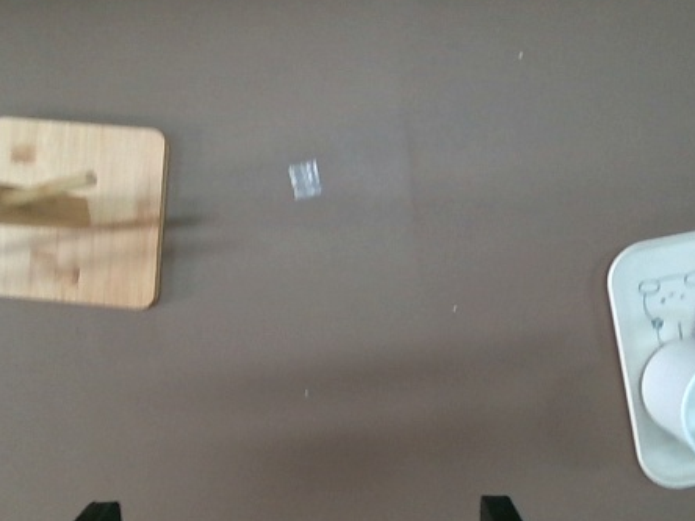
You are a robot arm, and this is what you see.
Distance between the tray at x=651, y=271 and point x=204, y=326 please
Somewhere around 39.9cm.

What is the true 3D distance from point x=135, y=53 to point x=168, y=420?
roughly 33.2cm

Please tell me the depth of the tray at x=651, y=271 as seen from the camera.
That's 52.9cm.

